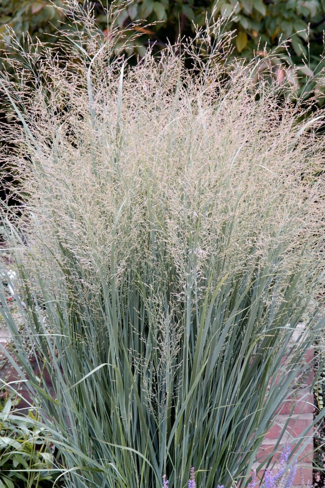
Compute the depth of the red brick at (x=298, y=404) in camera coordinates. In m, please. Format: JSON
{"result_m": 2.366}
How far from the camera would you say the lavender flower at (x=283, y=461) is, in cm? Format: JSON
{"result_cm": 170.8}
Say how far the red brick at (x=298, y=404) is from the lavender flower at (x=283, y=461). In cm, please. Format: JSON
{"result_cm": 67.7}
